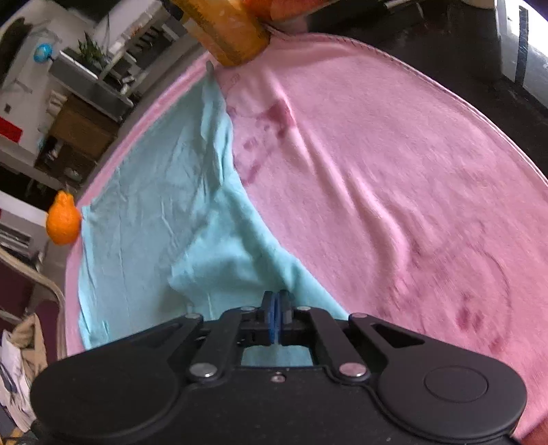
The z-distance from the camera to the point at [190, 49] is 64.6 inches.
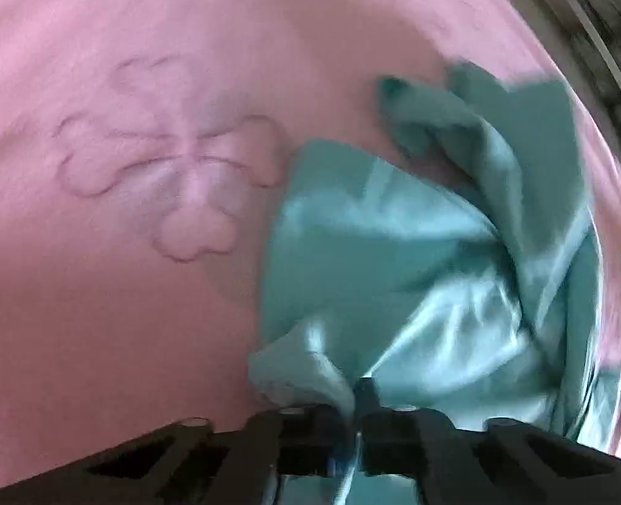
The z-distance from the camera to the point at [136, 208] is 5.9 inches.
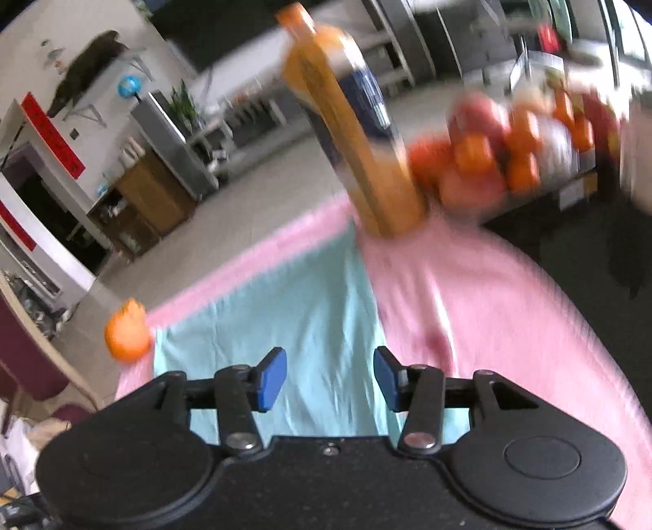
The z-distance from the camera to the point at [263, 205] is 63.2 inches.
